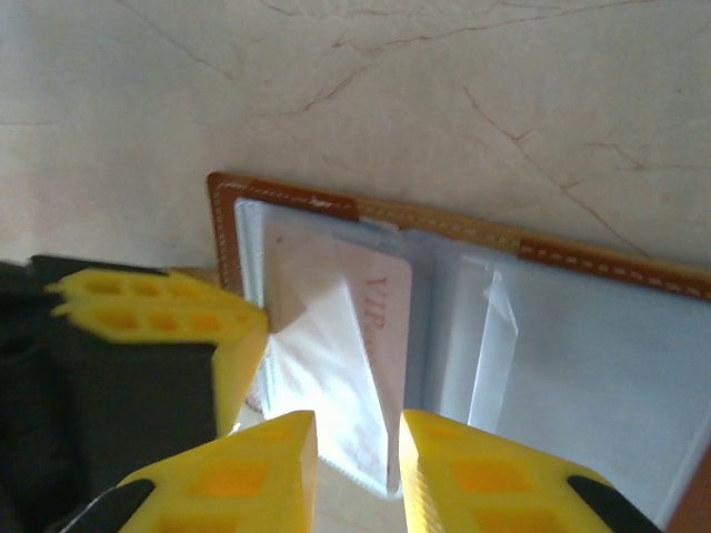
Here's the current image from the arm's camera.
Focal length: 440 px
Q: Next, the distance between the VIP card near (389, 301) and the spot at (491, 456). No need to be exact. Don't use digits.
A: Fifty-two millimetres.
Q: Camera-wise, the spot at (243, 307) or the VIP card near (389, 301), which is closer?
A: The VIP card near (389, 301).
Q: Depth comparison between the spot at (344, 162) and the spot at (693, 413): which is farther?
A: The spot at (344, 162).
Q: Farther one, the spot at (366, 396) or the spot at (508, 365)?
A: The spot at (366, 396).
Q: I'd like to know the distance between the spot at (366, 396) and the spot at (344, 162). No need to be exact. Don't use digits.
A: Seventy millimetres.
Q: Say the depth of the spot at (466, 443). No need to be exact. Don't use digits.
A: Seventy-three millimetres.
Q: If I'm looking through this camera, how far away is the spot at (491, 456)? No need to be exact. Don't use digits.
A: Seventy millimetres.
